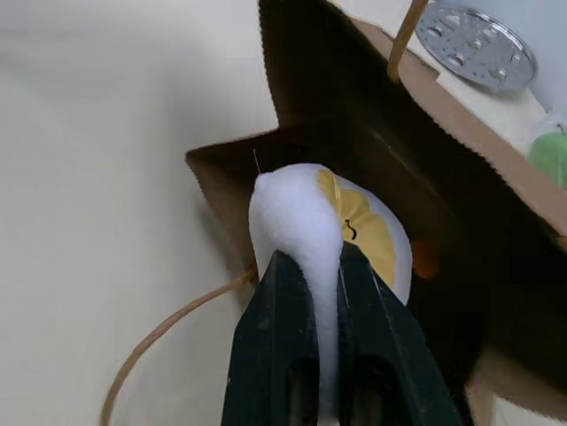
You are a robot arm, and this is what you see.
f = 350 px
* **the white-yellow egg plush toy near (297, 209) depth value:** 8 centimeters.
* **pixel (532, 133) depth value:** 41 centimeters.
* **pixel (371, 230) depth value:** 14 centimeters.
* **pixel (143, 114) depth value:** 24 centimeters.
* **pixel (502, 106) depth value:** 45 centimeters.
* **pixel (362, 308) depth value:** 6 centimeters.
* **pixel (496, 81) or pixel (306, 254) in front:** Pixel (306, 254).
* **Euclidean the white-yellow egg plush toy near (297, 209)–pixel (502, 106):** 48 centimeters.
